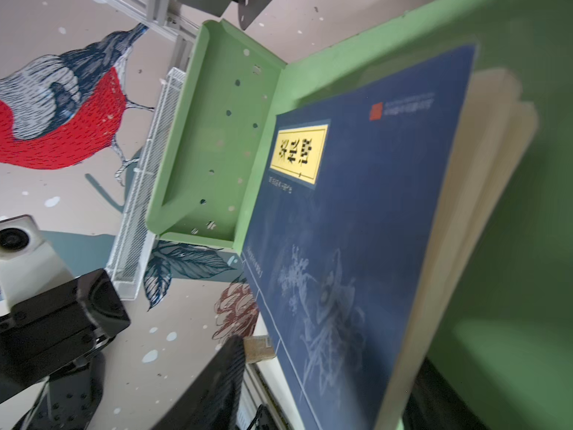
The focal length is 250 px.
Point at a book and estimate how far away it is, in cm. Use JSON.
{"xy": [393, 160], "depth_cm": 8.4}
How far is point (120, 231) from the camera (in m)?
0.548
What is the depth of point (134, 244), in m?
0.560
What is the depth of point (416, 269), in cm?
6.9
